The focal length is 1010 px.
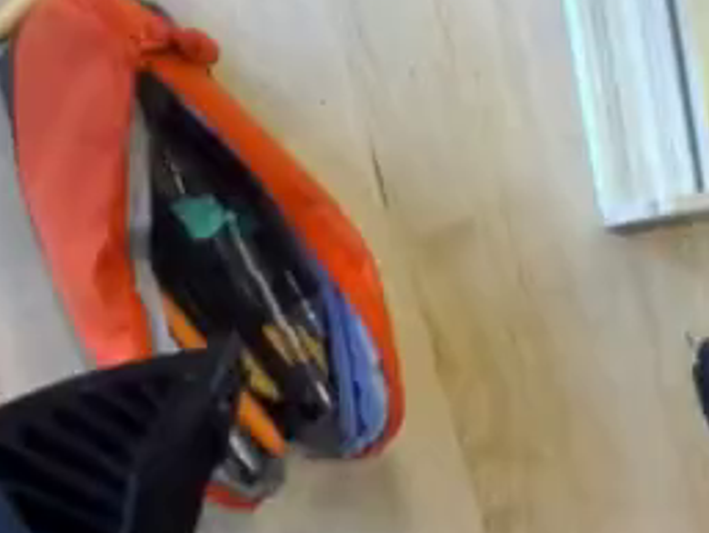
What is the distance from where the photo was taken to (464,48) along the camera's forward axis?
0.537 meters

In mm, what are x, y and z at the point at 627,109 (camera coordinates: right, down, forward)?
(154, -89, 559)

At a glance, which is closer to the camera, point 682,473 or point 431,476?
point 431,476

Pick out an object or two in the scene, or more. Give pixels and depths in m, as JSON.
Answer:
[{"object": "orange bag", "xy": [188, 233], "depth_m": 0.439}]

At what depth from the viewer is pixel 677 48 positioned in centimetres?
53.6

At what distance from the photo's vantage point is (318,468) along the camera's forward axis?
48.8 cm

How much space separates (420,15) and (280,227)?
0.519 feet

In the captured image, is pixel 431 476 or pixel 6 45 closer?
pixel 6 45

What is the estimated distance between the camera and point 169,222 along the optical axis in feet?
1.432

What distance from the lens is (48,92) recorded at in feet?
1.374

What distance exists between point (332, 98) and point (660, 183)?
0.589ft

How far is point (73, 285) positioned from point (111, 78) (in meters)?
0.082

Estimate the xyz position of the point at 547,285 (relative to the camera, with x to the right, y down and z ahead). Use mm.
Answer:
(105, 11, 541)

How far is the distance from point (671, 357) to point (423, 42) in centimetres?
22.7

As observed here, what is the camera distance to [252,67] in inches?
19.54

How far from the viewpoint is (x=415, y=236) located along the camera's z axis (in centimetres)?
51.7

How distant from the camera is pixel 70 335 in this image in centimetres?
45.6
